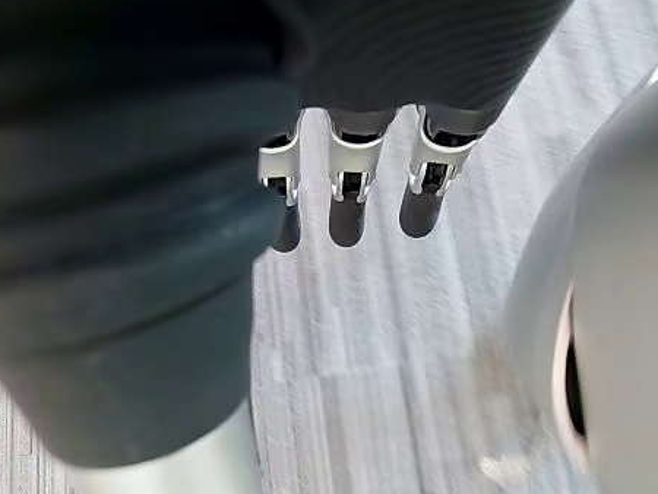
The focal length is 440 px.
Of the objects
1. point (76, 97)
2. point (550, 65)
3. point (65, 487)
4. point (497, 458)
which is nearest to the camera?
point (76, 97)

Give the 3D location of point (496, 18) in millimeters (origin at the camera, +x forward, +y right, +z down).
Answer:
(71, 26, -35)

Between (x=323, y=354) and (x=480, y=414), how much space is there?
0.203 m

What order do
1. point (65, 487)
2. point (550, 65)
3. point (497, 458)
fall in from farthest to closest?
point (65, 487)
point (550, 65)
point (497, 458)

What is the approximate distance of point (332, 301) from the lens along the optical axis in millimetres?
590

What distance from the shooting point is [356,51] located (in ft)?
0.231

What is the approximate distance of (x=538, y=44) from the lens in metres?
0.085

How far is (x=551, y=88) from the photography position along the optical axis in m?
0.563

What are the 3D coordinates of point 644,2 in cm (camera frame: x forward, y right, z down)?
(55.1, 37.2, -28.8)

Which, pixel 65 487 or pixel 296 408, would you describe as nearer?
pixel 296 408

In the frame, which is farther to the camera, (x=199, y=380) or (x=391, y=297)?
(x=391, y=297)

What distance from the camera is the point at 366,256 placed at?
1.934 ft

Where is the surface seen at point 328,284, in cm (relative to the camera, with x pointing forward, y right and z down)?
(59.8, -0.1, 5.2)

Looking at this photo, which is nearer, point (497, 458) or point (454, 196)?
point (497, 458)

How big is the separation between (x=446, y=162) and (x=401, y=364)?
42.0cm

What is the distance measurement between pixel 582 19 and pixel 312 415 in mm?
600

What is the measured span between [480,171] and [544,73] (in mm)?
142

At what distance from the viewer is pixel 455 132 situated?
128mm

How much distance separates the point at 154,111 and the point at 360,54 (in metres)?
0.038

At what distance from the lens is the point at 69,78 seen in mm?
40

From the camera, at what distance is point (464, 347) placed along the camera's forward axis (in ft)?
1.673

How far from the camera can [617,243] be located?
0.117 metres
